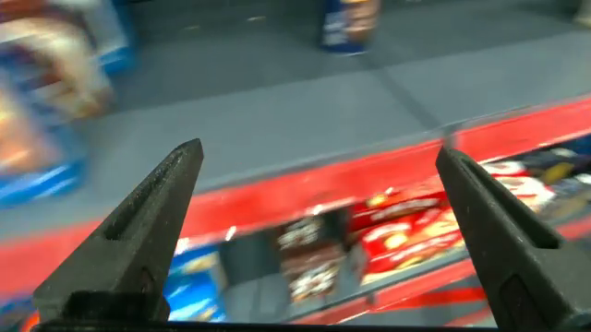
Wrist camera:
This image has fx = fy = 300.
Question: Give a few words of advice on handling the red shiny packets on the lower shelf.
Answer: Grip gently to avoid crushing them.

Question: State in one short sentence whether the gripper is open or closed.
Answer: The gripper is open.

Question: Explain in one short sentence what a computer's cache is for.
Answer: A cache keeps frequently used data close at hand so it can be accessed faster.

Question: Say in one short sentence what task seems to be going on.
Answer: The gripper seems to be reaching toward packaged goods on a store shelf.

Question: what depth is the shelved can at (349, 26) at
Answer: 351 millimetres

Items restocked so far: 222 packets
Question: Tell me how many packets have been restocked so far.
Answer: 222 packets

